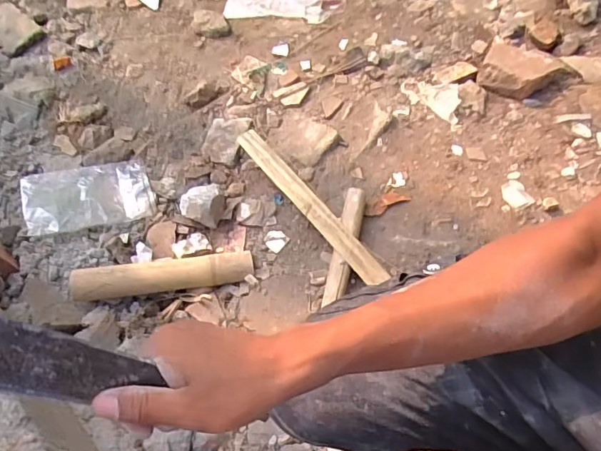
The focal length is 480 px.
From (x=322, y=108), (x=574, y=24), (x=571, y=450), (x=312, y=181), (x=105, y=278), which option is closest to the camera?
(x=571, y=450)

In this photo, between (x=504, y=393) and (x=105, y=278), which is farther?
(x=105, y=278)

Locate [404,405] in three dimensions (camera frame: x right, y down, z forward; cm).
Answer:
(9.0, 15.6, 41.4)

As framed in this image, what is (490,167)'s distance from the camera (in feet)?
2.899

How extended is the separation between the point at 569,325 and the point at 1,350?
376 mm

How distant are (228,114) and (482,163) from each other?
51.7 centimetres

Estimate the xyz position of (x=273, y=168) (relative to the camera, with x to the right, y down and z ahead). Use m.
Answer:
(-0.047, -0.102, 0.846)

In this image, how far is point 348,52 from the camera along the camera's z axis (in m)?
1.102

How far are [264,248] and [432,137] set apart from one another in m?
0.398

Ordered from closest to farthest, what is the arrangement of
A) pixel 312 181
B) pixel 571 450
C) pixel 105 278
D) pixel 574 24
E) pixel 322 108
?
pixel 571 450
pixel 105 278
pixel 312 181
pixel 322 108
pixel 574 24

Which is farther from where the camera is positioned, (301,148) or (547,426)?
(301,148)

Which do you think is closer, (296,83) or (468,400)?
(468,400)

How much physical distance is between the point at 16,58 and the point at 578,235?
4.185 feet

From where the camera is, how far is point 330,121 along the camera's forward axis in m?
0.966

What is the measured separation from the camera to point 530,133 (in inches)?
36.34

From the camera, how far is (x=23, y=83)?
42.79 inches

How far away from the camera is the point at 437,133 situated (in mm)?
938

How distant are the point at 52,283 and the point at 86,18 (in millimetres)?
795

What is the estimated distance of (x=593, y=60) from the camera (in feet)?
3.364

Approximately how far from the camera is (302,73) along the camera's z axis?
1.075 meters

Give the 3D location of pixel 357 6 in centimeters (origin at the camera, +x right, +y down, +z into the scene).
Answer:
(14.5, -55.4, 120.8)

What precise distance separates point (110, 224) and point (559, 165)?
0.821 m

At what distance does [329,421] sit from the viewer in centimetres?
42.6
